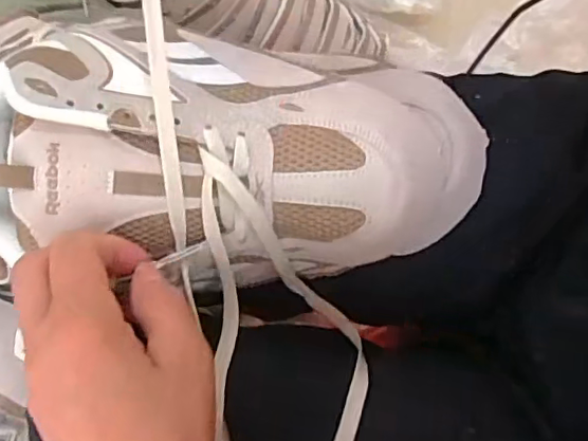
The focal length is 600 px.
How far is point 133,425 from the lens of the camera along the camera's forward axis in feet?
0.704

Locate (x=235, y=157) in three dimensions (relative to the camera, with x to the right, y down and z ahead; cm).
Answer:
(-2.9, -3.1, 28.8)

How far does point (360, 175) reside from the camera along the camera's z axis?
28.2 centimetres

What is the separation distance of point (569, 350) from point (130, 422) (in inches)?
9.29

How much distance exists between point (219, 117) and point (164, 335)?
10.8cm

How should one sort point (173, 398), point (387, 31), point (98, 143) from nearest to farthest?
point (173, 398) < point (98, 143) < point (387, 31)

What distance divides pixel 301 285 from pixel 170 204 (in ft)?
0.332

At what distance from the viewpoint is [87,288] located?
0.235 meters

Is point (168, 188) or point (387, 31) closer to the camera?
point (168, 188)

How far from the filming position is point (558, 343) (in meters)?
0.340

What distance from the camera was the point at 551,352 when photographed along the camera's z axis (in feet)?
1.115

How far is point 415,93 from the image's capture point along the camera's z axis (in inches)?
12.72

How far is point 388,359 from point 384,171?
0.403 ft

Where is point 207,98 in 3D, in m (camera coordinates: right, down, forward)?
(-0.043, -0.060, 0.291)

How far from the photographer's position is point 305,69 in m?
0.318

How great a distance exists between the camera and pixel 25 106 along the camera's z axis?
0.849 ft

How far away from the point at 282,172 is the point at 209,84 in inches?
2.37

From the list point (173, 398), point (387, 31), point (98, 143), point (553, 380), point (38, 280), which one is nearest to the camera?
point (173, 398)

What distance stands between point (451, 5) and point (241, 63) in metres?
0.655

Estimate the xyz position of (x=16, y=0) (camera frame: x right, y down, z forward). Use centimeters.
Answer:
(-28.7, -22.7, 58.8)

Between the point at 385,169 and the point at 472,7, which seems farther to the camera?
the point at 472,7

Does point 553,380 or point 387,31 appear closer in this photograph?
point 553,380

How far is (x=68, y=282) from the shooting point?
0.769 ft
